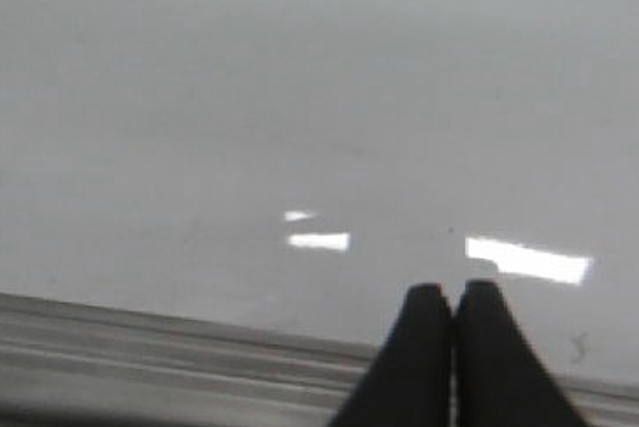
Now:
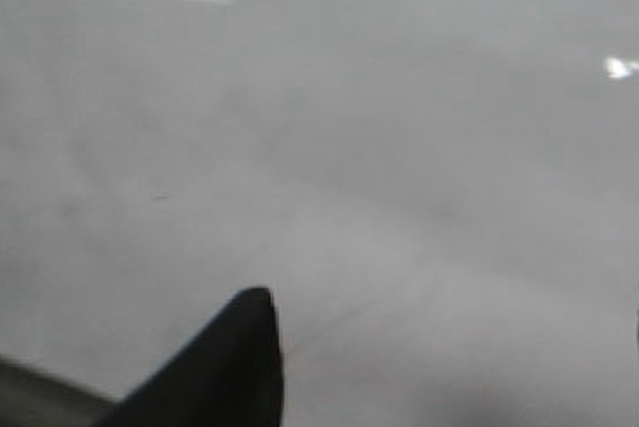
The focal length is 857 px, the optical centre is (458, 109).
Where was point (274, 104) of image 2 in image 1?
out of view
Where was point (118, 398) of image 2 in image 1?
out of view
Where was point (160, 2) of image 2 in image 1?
out of view
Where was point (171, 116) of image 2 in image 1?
out of view
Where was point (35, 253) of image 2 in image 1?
out of view
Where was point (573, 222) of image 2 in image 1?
out of view
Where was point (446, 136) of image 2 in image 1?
out of view
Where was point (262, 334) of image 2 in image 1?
on the gripper
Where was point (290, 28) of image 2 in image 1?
out of view
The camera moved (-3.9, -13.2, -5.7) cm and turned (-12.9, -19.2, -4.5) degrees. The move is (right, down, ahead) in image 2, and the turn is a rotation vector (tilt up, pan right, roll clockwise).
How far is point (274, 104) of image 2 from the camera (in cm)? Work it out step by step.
Match in image 1: out of view, so can't triangulate
Estimated depth: about 23.3 cm
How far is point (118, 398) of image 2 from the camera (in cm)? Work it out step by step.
Match in image 1: out of view, so can't triangulate
Estimated depth: about 26.4 cm
